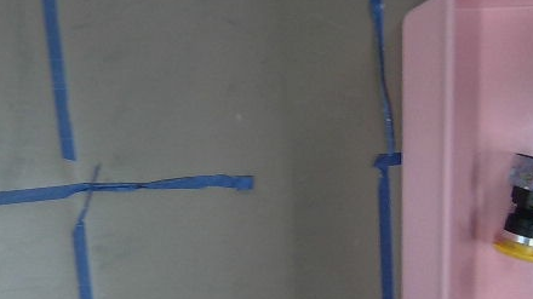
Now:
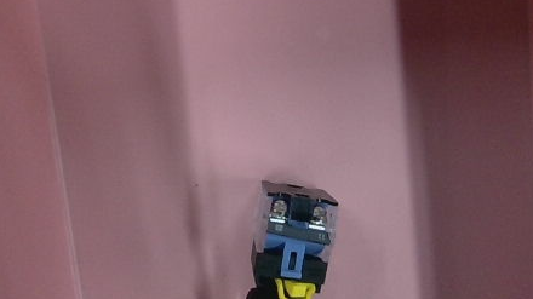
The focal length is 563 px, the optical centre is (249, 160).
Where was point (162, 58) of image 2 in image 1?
[470, 80]
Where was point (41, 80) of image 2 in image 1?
[407, 88]
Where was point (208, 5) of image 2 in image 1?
[498, 51]
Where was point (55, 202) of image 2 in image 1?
[407, 157]
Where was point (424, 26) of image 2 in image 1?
out of view
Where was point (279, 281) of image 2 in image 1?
out of view
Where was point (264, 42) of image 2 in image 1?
[525, 74]
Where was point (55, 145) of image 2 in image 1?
[407, 125]
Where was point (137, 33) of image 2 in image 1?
[459, 64]
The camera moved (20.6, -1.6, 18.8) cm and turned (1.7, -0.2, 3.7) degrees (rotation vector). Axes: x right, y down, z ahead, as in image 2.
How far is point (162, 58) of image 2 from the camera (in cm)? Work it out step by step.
Same point in image 1: (470, 80)
Lens distortion: small
Without the rotation = (470, 80) rotated by (-1.7, 0.2, -3.7) degrees = (466, 83)
Parallax in x = 466 - 162 = 304 px
Pixels from centre = 466 - 249 = 217 px
Depth = (focal length * move right - pixels from centre * move ahead) / parallax = (563 * 20.6 - 217 * 18.8) / 304 = (11597.8 - 4079.6) / 304 = 7518.2 / 304 = 24.7 cm
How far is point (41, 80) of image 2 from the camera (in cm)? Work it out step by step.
Same point in image 1: (407, 88)
Lens distortion: small
Without the rotation = (407, 88) rotated by (-1.7, 0.2, -3.7) degrees = (404, 95)
Parallax in x = 404 - 41 = 363 px
Pixels from centre = 404 - 249 = 155 px
Depth = (focal length * move right - pixels from centre * move ahead) / parallax = (563 * 20.6 - 155 * 18.8) / 363 = (11597.8 - 2914) / 363 = 8683.8 / 363 = 23.9 cm
